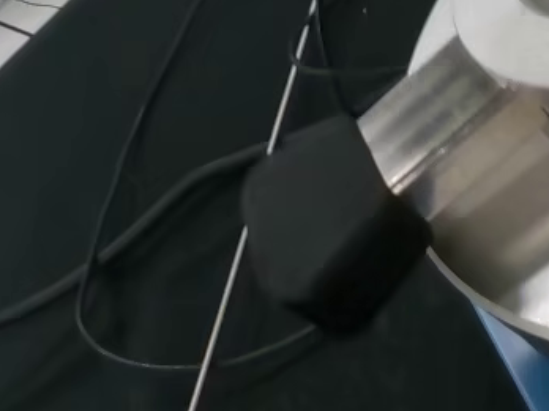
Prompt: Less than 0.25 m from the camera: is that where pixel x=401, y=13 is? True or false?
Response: false

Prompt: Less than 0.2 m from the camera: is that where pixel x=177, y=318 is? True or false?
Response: false

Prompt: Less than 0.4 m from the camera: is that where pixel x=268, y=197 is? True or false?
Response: true

